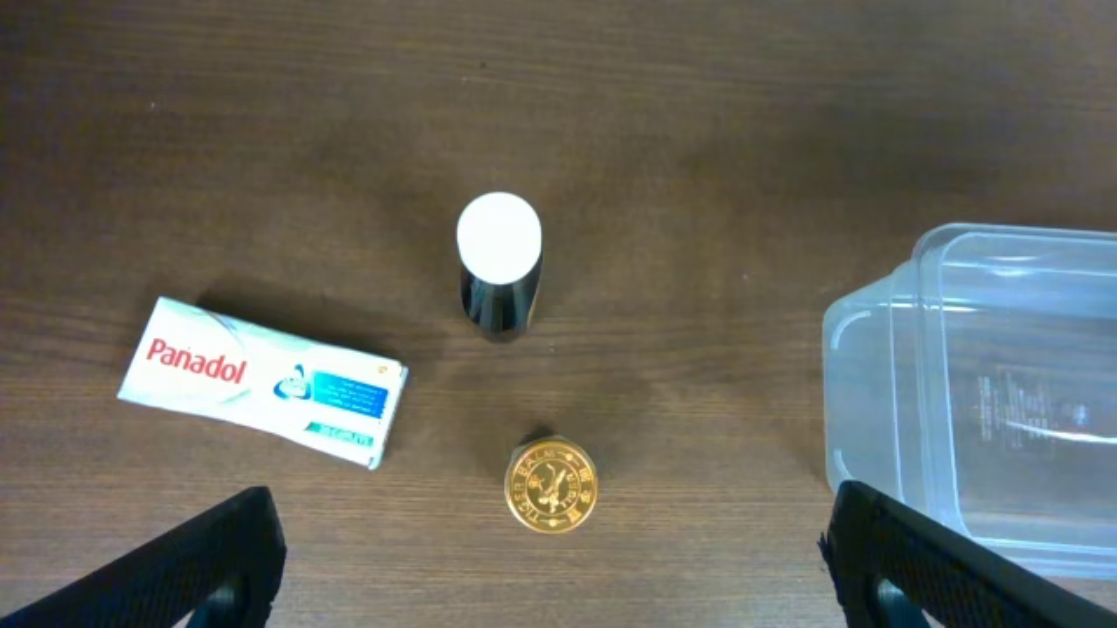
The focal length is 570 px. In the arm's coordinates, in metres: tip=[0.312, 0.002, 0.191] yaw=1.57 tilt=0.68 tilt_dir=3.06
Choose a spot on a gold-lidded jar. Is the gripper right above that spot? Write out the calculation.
Gold-lidded jar: at (550, 484)
Spot straight below the gripper: (536, 469)
Error right in the image ≈ 0.006 m
Error up in the image ≈ -0.006 m
Image right, in the arm's axes = (cos(yaw), sin(yaw)) = (cos(1.57), sin(1.57)) = (0.001, 1.000)
Image up, in the arm's axes = (-sin(yaw), cos(yaw)) = (-1.000, 0.001)
Move = error right · image right + error up · image up = 0.006 · (0.001, 1.000) + (-0.006) · (-1.000, 0.001) = (0.006, 0.006) m
Goal = tip + move = (0.312, 0.002) + (0.006, 0.006) = (0.318, 0.008) m
Distance to move = √(0.006² + 0.006²) = 0.008 m
Lined up (within 0.02 m)? 0.008 < 0.02, so yes
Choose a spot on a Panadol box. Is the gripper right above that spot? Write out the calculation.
Panadol box: at (262, 379)
Spot straight below the gripper: (536, 469)
Error right in the image ≈ -0.127 m
Error up in the image ≈ 0.039 m
Image right, in the arm's axes = (cos(yaw), sin(yaw)) = (cos(1.57), sin(1.57)) = (0.001, 1.000)
Image up, in the arm's axes = (-sin(yaw), cos(yaw)) = (-1.000, 0.001)
Move = error right · image right + error up · image up = -0.127 · (0.001, 1.000) + 0.039 · (-1.000, 0.001) = (-0.039, -0.127) m
Goal = tip + move = (0.312, 0.002) + (-0.039, -0.127) = (0.273, -0.125) m
Distance to move = √((-0.039)² + (-0.127)²) = 0.133 m
Lined up (within 0.02 m)? 0.133 ≥ 0.02, so no
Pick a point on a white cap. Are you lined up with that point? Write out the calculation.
White cap: at (501, 262)
Spot straight below the gripper: (536, 469)
Error right in the image ≈ -0.015 m
Error up in the image ≈ 0.075 m
Image right, in the arm's axes = (cos(yaw), sin(yaw)) = (cos(1.57), sin(1.57)) = (0.001, 1.000)
Image up, in the arm's axes = (-sin(yaw), cos(yaw)) = (-1.000, 0.001)
Move = error right · image right + error up · image up = -0.015 · (0.001, 1.000) + 0.075 · (-1.000, 0.001) = (-0.075, -0.015) m
Goal = tip + move = (0.312, 0.002) + (-0.075, -0.015) = (0.237, -0.013) m
Distance to move = √((-0.075)² + (-0.015)²) = 0.076 m
Lined up (within 0.02 m)? 0.076 ≥ 0.02, so no
